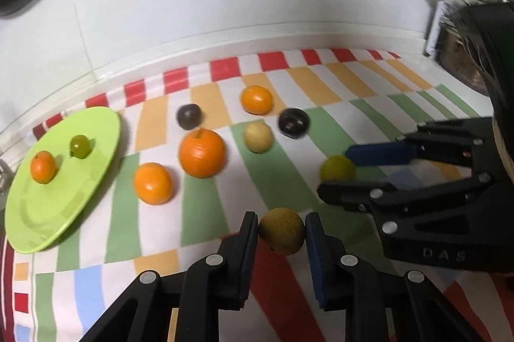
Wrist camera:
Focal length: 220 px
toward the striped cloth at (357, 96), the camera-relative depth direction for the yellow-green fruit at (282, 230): farther
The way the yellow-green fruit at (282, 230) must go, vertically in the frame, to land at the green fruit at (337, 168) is up.
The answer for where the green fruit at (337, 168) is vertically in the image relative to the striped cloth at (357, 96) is down.
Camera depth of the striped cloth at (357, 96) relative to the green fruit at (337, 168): farther.
